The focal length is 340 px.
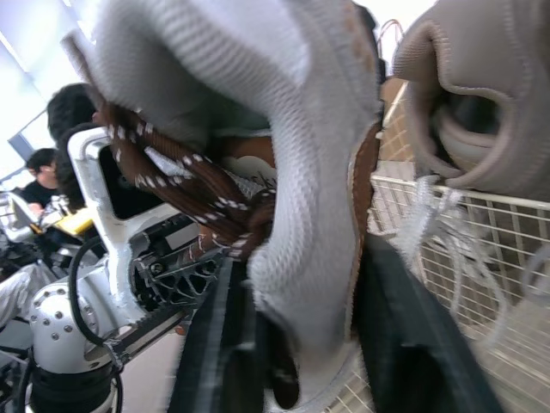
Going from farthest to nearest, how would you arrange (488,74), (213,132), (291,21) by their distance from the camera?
1. (488,74)
2. (213,132)
3. (291,21)

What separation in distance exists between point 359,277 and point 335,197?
0.058ft

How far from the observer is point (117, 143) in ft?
0.237

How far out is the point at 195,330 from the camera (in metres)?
0.060

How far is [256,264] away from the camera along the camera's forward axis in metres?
0.066

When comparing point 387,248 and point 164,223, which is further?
point 164,223

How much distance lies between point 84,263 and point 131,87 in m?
0.225

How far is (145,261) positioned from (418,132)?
6.77 inches

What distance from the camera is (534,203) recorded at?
0.544 feet

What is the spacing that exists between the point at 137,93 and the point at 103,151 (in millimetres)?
115

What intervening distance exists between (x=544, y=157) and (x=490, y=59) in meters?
0.061

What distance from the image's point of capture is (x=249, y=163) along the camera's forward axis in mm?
83

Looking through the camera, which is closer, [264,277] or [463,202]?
[264,277]

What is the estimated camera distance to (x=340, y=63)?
0.191 ft

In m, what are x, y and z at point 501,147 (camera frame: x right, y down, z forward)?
(0.112, -0.030, 0.163)

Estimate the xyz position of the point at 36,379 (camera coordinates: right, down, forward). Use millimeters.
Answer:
(-175, 126, 246)

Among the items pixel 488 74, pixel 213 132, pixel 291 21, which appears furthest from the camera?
pixel 488 74

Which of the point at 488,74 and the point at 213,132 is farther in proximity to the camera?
the point at 488,74

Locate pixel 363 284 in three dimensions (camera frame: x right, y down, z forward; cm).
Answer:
(1.8, 1.5, 6.7)

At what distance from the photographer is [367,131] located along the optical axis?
62 mm

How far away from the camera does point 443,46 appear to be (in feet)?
0.491

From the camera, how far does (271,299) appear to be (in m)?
0.065
